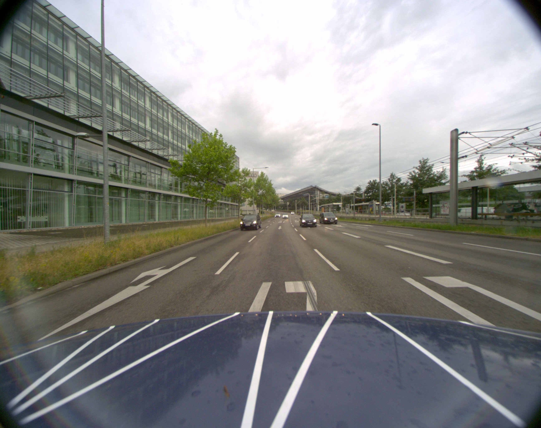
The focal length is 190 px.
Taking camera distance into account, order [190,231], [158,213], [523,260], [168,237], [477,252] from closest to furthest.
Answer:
[523,260] → [477,252] → [168,237] → [190,231] → [158,213]

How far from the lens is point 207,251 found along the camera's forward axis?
896 centimetres

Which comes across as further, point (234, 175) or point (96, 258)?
point (234, 175)

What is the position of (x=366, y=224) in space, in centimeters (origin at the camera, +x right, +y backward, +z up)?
(1144, -2297, -100)

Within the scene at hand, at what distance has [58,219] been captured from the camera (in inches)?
633

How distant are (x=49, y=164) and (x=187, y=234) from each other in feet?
69.0

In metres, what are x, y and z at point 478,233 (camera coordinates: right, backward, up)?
(11.79, -10.81, -1.01)

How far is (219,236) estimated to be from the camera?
15388mm

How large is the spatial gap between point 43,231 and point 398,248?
880 inches

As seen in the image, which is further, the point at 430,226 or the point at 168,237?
the point at 430,226

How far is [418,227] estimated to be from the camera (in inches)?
604

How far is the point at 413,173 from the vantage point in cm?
4906

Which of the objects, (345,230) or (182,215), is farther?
(182,215)

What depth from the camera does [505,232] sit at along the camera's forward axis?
34.2 ft

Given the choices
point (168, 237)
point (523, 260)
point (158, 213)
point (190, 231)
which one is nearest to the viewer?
point (523, 260)

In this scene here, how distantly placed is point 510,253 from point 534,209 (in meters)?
18.7

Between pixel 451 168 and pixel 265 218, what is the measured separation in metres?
39.5

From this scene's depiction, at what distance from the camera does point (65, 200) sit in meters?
15.7

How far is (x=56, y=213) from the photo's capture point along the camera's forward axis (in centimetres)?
1613

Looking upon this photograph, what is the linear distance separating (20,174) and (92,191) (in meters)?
5.03

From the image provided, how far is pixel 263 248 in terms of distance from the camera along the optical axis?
9.36 m

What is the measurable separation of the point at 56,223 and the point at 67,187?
3287mm

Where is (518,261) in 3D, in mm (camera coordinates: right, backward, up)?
(7407, -5707, -1374)
